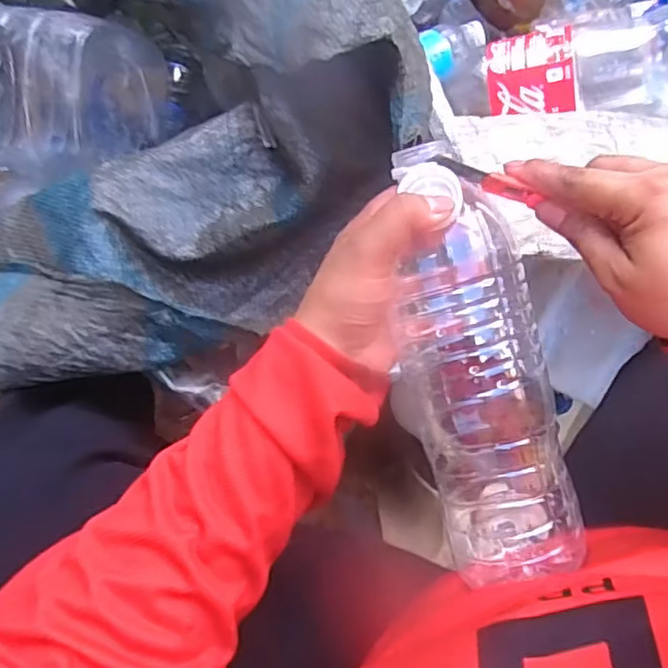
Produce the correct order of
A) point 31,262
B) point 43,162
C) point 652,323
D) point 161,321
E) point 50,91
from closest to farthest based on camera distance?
1. point 652,323
2. point 161,321
3. point 31,262
4. point 50,91
5. point 43,162

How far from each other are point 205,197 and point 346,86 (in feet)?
0.473

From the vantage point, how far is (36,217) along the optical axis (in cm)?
55.3

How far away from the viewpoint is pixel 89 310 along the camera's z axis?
509mm

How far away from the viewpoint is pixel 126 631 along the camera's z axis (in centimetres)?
27.0

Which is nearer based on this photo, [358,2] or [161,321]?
[358,2]

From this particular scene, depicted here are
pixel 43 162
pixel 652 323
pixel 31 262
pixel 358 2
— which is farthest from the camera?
pixel 43 162

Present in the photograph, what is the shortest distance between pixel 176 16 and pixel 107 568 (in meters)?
0.518

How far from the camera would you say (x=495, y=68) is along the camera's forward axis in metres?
0.613

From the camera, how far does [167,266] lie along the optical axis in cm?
55.4

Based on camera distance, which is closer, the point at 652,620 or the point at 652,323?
the point at 652,620

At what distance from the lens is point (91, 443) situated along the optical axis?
16.42 inches

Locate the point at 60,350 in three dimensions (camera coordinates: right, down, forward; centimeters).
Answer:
(-20.4, 1.3, 50.7)

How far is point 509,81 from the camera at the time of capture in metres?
0.610

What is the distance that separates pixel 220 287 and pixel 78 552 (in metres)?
0.317

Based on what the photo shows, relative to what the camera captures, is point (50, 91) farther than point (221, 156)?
Yes

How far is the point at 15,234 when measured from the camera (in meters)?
0.571

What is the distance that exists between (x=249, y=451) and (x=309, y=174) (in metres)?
0.267

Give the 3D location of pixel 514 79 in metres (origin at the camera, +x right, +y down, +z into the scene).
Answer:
(0.178, -0.249, 0.608)

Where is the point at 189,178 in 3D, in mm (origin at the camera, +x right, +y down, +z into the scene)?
(-115, -127, 536)

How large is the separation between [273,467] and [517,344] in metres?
0.134

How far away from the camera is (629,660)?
0.721ft

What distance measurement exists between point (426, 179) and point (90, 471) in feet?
0.856
